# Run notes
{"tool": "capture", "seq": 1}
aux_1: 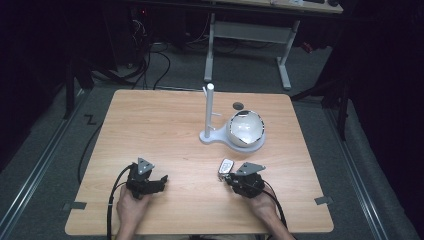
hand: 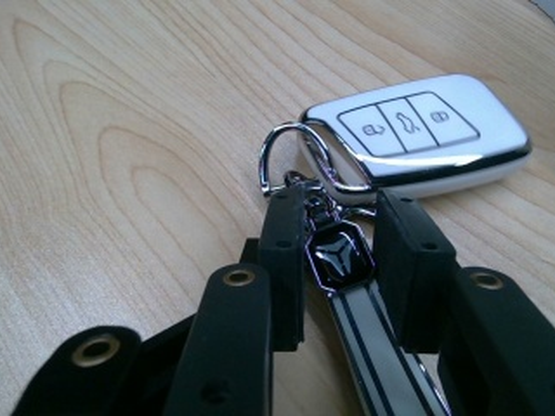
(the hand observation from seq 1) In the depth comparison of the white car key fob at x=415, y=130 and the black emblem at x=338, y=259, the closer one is the black emblem.
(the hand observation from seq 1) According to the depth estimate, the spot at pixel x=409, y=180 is 4.2in from the camera.
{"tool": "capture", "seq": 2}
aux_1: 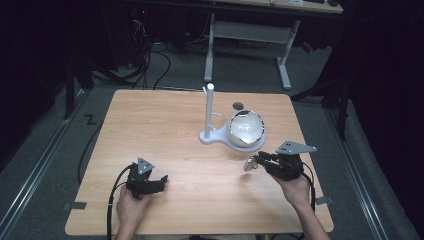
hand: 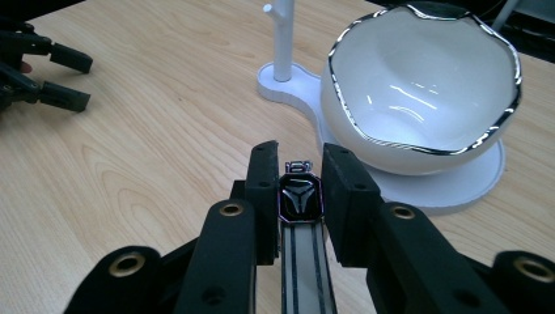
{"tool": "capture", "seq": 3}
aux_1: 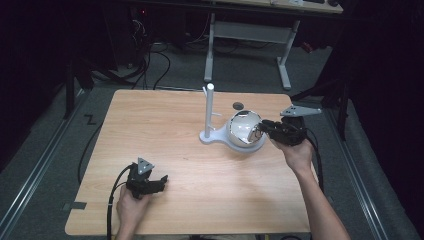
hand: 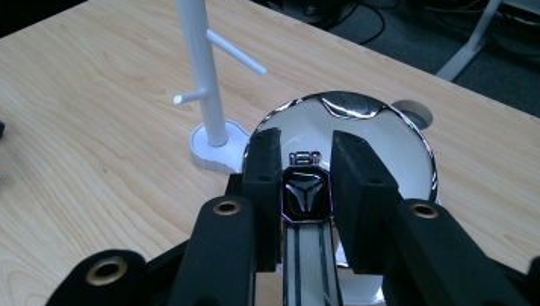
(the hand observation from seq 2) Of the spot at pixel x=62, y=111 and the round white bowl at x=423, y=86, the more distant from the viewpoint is the spot at pixel x=62, y=111.
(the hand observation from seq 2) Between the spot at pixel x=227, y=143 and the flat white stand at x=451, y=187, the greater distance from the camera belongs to the spot at pixel x=227, y=143.
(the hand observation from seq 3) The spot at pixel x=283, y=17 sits 20.2in from the camera.
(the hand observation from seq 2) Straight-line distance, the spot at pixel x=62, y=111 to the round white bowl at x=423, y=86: 14.9in.
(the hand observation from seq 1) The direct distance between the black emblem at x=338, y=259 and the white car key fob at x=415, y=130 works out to 1.9in.
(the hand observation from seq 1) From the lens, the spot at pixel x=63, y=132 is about 5.4in away.
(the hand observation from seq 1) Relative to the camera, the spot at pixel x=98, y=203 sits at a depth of 4.9in.
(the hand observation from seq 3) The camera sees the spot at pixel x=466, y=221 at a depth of 11.5in.
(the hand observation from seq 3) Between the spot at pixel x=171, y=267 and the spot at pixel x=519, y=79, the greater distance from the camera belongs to the spot at pixel x=519, y=79.
